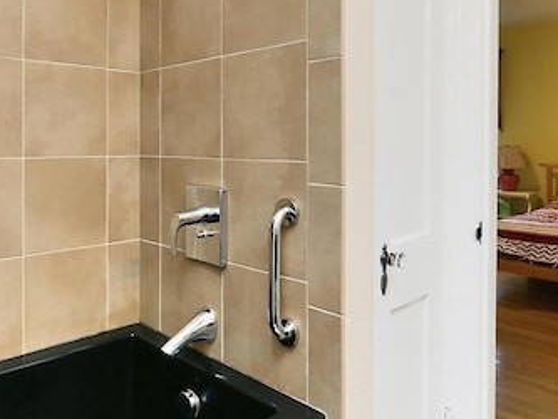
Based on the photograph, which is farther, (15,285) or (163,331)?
(163,331)

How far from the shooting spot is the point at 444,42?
1719mm

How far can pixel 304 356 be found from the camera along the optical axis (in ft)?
4.50

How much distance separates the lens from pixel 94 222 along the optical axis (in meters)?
1.65

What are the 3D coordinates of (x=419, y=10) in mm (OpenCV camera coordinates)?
(400, -586, 1567)

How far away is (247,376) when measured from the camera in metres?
1.48

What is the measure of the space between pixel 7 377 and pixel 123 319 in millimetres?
457

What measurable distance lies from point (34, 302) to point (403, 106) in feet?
4.04

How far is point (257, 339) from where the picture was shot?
1.46m

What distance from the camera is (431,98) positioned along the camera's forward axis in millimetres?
1654

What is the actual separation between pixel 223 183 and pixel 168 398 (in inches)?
26.4

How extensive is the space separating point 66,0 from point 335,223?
1.07m

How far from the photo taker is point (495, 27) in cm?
174

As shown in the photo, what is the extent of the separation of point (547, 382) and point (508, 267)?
1.56 metres

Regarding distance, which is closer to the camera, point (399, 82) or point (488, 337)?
point (399, 82)

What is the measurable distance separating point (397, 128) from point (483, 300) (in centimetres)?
69

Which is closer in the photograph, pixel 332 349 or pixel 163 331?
pixel 332 349

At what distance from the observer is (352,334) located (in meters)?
1.31

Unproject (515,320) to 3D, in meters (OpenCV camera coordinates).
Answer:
(1.54, 0.73, 3.93)

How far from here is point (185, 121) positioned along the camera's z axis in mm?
1582

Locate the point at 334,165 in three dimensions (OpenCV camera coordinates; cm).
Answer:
(12, -11, 126)
